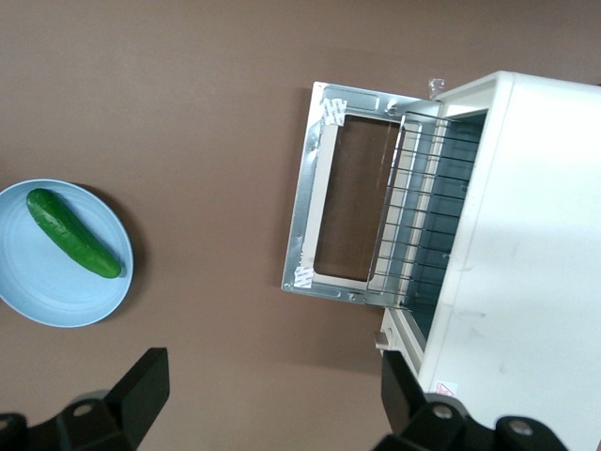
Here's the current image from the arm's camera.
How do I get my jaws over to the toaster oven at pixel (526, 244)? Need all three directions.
right 209 millimetres; up 14 millimetres; forward 174 millimetres

